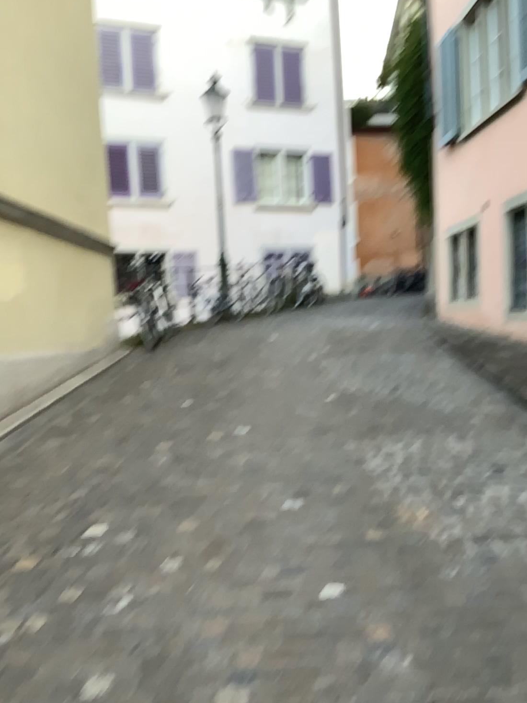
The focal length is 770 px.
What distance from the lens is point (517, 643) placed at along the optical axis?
8.15 feet

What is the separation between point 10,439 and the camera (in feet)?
16.0

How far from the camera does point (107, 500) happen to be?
3890 mm

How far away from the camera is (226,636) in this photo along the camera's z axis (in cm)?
256

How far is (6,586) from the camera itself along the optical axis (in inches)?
118

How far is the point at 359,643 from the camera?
2489 millimetres

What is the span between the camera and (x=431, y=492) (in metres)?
3.97

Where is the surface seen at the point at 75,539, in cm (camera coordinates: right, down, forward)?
(-83, 83, 340)

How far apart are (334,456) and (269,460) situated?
0.40 m

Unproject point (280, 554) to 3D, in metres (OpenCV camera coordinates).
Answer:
(0.07, 0.86, 3.24)

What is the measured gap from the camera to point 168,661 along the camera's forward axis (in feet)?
7.95

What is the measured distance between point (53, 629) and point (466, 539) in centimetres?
177

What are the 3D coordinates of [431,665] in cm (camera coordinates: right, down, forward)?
(52, 98, 236)

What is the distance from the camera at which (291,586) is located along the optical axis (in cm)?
293
